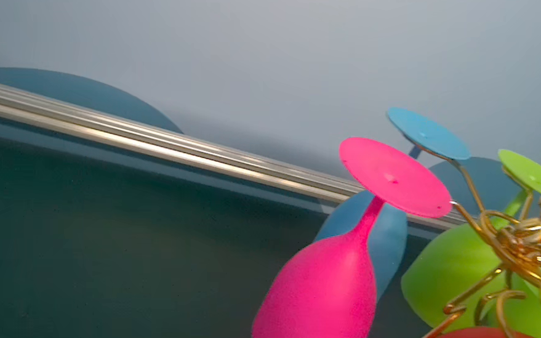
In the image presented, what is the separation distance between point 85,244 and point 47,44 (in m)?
0.255

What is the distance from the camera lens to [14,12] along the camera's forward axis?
0.515 metres

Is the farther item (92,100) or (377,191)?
(92,100)

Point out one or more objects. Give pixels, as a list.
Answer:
- wine glass rack (522, 239)

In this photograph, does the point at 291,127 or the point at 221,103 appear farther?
the point at 291,127

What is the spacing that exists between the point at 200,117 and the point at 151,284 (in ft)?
0.814

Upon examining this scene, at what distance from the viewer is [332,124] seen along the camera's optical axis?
0.681 metres

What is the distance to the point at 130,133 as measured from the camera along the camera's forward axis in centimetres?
58.5

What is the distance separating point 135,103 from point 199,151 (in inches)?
4.56

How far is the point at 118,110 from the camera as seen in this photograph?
61.0cm

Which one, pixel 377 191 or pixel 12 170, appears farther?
pixel 12 170

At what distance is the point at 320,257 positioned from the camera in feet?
0.921

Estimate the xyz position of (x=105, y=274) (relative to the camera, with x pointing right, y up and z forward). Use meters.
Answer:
(-0.193, -0.115, 0.483)

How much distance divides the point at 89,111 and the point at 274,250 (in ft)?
1.068

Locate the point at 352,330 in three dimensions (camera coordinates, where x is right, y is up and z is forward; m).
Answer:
(0.055, -0.103, 0.287)

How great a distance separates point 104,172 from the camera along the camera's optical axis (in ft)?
1.988

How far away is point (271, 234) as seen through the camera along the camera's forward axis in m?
0.646

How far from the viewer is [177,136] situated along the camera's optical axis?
0.607 meters
